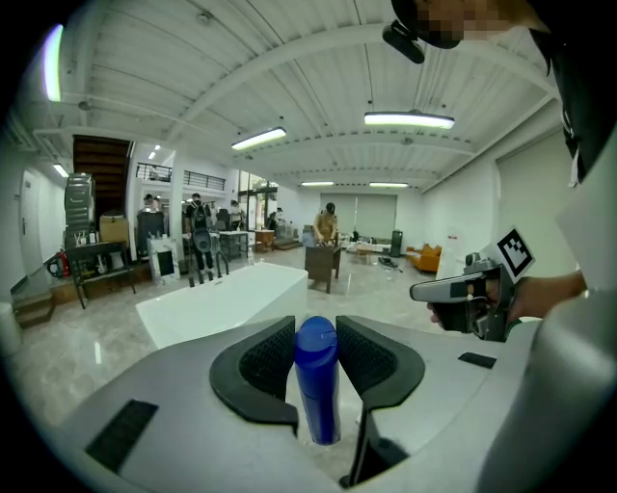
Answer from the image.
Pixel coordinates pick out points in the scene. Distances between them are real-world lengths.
Tell me how far it is between the spot at <419, 219> and the spot at <404, 227>. Tell me briefly.
Around 2.3 ft.
So how far away from us is the spot at <359, 161> in this picture? Tell me briefly.
Looks like 11.5 ft.
Using depth, how far is the spot at <359, 161> from the spot at <335, 294>? Tell me briefly.
Roughly 11.2 ft in a straight line.
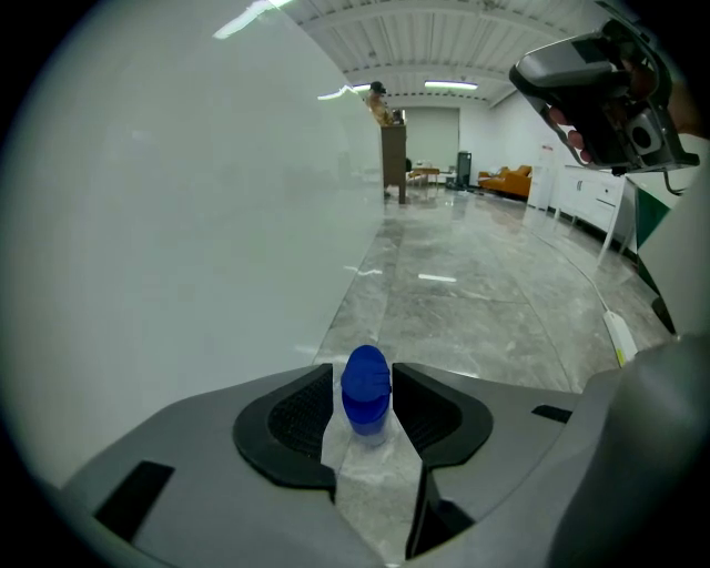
Tell me how far it is between the spot at <337, 301> and the spot at <425, 224>. Tell me briefly.
Around 2.7 ft.
So how far away from us is the spot at <332, 358> in this picture? Tell me briefly.
Looks like 1.0 ft.
Using depth, how far is the spot at <337, 303> from the spot at <468, 256>? Tell me briefly.
Roughly 1.8 ft in a straight line.
